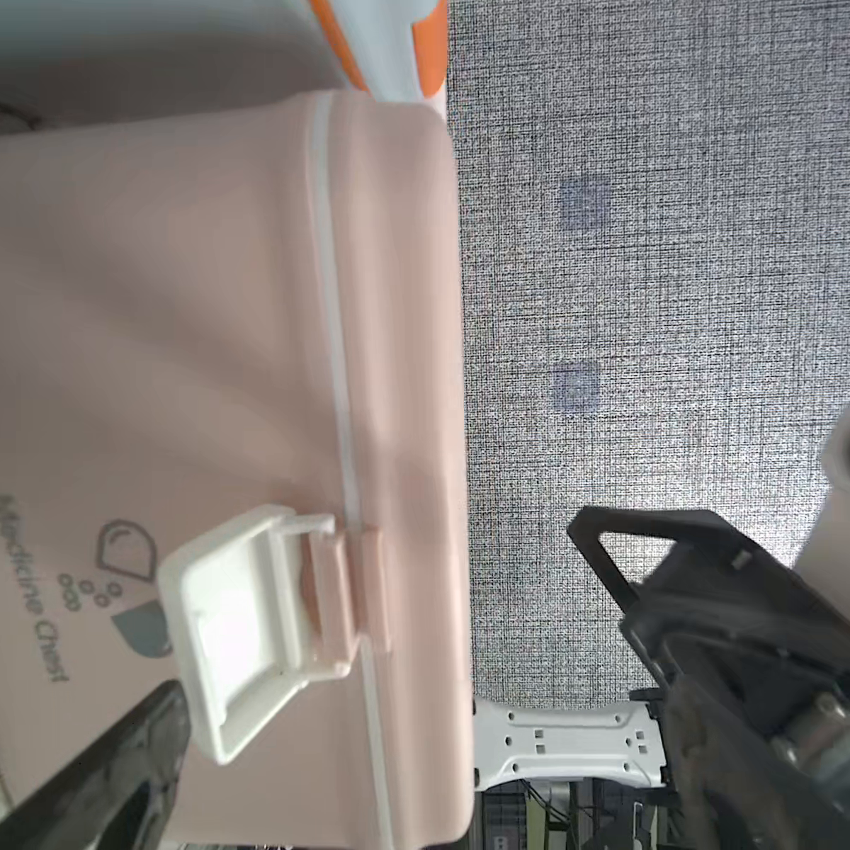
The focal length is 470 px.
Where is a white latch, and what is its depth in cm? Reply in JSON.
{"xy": [243, 668], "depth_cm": 9.1}
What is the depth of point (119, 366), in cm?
11.7
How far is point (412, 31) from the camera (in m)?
0.116
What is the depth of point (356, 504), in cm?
11.5
